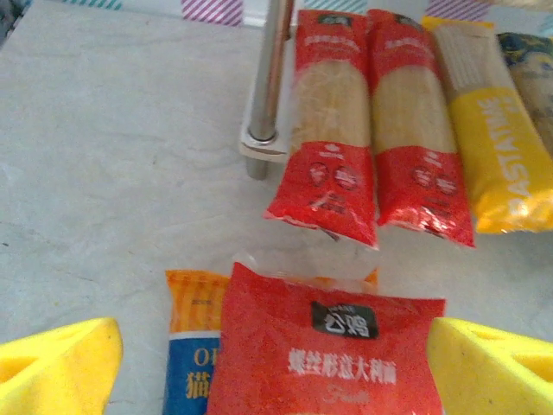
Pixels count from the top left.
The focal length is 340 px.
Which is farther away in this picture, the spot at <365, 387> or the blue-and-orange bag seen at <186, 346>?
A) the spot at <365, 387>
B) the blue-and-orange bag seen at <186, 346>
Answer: B
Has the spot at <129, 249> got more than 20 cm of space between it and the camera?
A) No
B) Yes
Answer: B
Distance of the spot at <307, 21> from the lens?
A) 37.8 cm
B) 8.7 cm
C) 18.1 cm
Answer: A
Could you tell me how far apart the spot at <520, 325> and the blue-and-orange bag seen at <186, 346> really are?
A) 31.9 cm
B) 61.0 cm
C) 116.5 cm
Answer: A
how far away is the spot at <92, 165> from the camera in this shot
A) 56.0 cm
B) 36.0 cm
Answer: B
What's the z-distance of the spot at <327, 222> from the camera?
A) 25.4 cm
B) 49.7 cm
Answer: A
